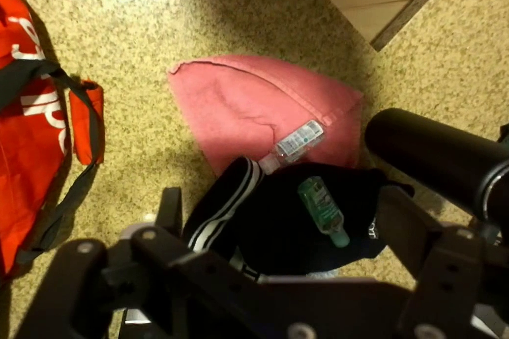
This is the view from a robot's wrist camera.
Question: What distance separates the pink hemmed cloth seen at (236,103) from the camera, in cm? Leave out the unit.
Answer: 48.6

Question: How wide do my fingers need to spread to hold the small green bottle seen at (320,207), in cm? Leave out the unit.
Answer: 3.9

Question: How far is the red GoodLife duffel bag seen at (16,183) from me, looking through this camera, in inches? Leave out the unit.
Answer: 15.9

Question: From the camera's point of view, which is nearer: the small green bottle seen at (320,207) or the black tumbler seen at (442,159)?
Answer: black tumbler

